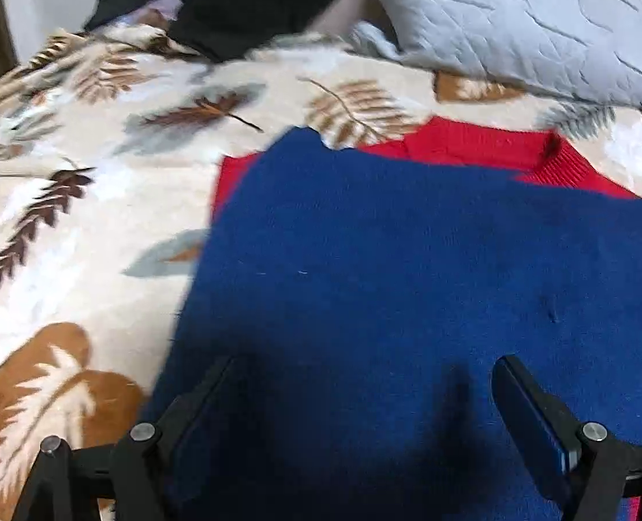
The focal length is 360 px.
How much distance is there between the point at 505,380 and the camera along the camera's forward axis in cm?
9.9

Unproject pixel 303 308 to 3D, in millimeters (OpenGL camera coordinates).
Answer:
(-8, -21, -152)

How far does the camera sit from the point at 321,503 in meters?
0.105

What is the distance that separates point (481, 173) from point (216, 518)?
0.833 feet

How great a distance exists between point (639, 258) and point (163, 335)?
0.288 metres

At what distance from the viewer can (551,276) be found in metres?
0.153

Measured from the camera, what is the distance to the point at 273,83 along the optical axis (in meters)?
0.336

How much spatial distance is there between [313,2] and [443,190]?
0.400 metres

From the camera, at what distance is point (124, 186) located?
239mm

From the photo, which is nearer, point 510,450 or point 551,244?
point 510,450

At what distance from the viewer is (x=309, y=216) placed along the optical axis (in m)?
0.186

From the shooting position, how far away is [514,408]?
0.090 meters

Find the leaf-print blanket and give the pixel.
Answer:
[50, 271]

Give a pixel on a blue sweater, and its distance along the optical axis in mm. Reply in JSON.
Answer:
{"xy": [454, 283], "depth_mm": 156}

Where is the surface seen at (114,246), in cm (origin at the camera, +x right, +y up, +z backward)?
(-13.5, 0.9, -20.2)

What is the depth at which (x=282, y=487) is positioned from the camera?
10.9 centimetres

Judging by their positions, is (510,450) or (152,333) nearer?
(510,450)

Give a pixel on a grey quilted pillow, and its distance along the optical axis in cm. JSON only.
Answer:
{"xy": [529, 0], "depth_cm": 28.1}

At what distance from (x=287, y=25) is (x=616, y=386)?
540 mm
